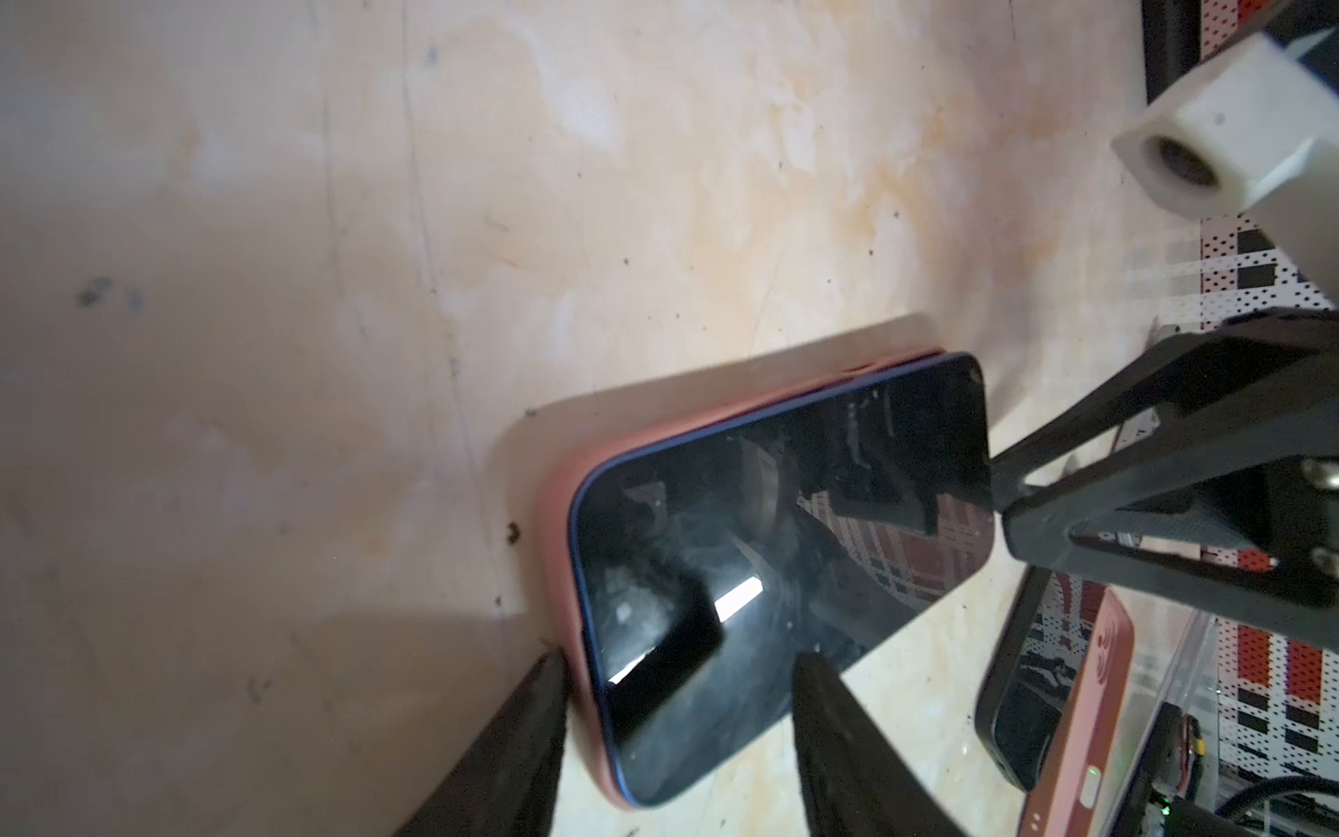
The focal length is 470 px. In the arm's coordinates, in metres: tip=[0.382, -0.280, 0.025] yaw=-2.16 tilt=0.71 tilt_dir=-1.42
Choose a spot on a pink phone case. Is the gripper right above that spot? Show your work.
Pink phone case: at (560, 489)
Where the gripper would land: (669, 679)
Offset right in the image ≈ -0.020 m
Offset up in the image ≈ 0.037 m
Image right, in the arm's axes = (cos(yaw), sin(yaw)) = (cos(-2.16), sin(-2.16)) = (-0.556, -0.831)
Image up, in the arm's axes = (-sin(yaw), cos(yaw)) = (0.831, -0.556)
Move = offset right × image right + offset up × image up = -0.020 × (-0.556, -0.831) + 0.037 × (0.831, -0.556) = (0.042, -0.004) m
Target = tip + move = (0.382, -0.280) + (0.042, -0.004) = (0.424, -0.284) m
Length of the move = √(0.042² + (-0.004)²) = 0.042 m
Lined up (within 0.02 m)? 0.042 ≥ 0.02, so no
